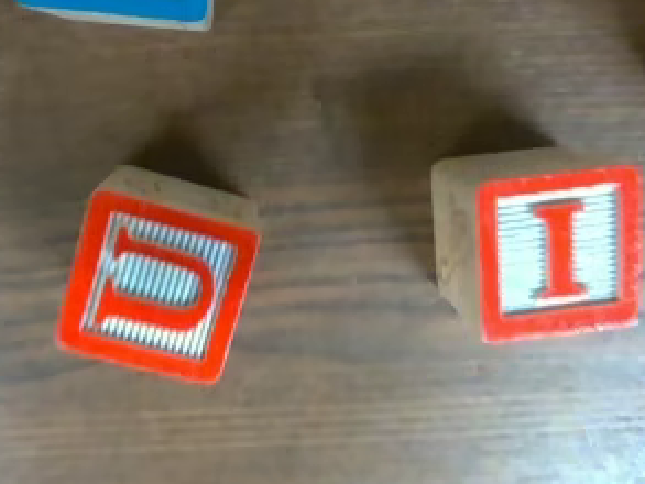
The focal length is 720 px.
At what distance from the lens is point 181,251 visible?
0.123 metres

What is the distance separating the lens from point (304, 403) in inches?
6.54

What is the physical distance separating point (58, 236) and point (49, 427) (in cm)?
4.5

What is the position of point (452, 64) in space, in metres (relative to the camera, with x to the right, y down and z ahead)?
(0.027, -0.038, 0.151)

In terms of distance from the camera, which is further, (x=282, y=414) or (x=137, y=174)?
(x=282, y=414)

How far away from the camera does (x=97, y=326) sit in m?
0.125

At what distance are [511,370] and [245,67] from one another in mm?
92

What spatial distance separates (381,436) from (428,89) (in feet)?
0.265

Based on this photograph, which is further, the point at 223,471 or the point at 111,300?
the point at 223,471

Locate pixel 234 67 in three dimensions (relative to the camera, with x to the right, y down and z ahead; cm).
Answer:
(-1.8, -3.6, 14.6)

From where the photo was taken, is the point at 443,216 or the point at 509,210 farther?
the point at 443,216

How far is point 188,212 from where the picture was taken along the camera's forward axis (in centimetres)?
12.3

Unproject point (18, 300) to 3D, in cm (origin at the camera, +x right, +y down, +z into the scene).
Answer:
(-6.6, 1.3, 15.3)

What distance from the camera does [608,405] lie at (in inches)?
6.90

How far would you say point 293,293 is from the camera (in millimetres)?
159

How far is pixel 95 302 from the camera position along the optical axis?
124mm

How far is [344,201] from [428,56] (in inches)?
1.40

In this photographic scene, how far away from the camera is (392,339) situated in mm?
165

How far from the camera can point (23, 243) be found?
0.492 ft

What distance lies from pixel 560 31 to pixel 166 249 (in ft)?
0.311

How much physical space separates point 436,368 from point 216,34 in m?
0.089
